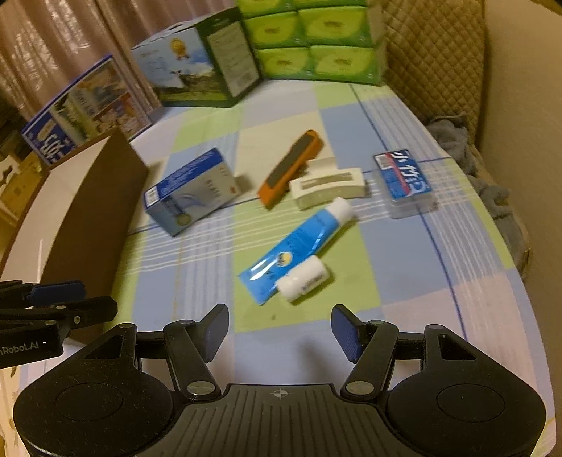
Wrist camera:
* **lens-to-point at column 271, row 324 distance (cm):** 25.5
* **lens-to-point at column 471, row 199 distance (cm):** 27.2
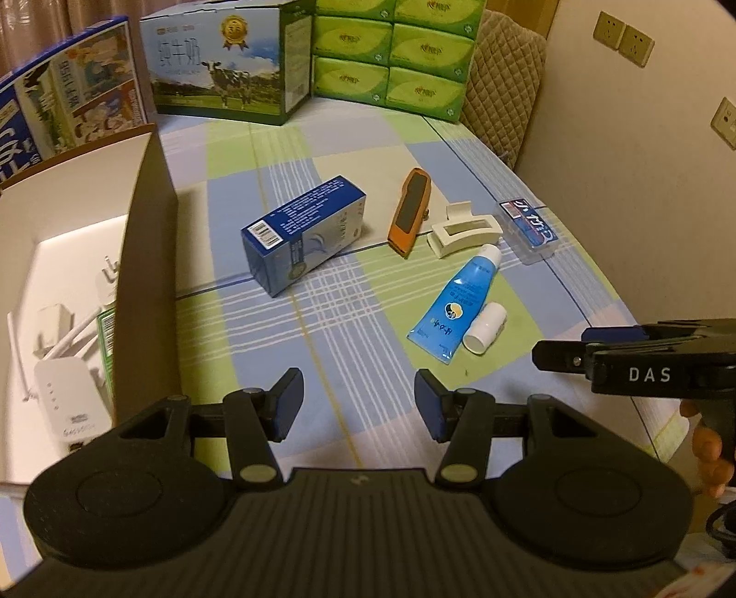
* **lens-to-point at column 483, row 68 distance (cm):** 63.7
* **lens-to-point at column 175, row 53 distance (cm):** 38.8
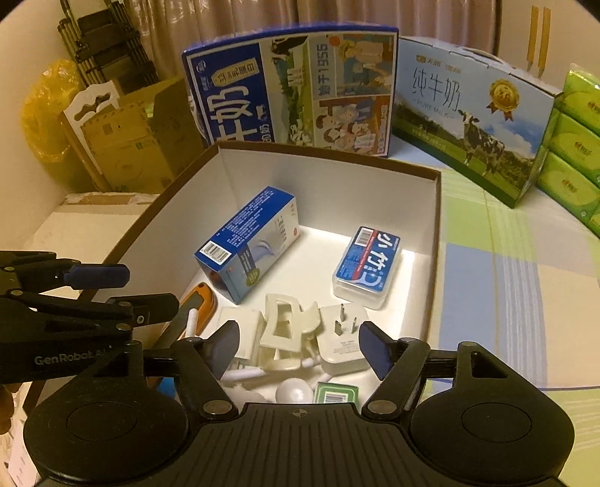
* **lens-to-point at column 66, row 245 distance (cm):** 82.9
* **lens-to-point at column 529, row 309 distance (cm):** 24.5
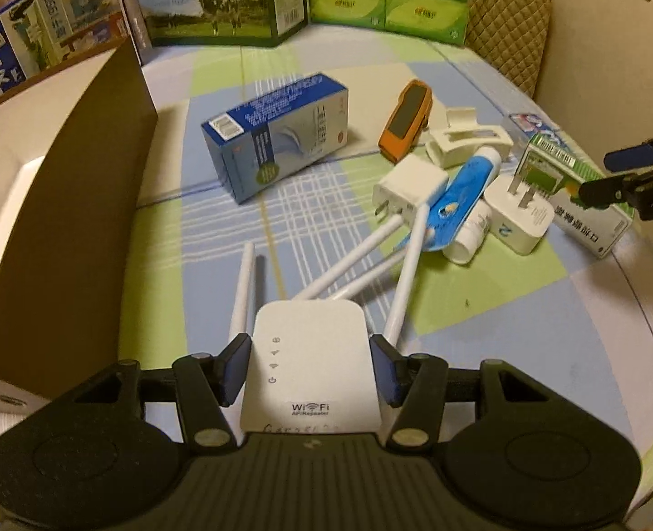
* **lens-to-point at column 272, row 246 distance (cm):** 24.6
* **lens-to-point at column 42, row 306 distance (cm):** 12.6
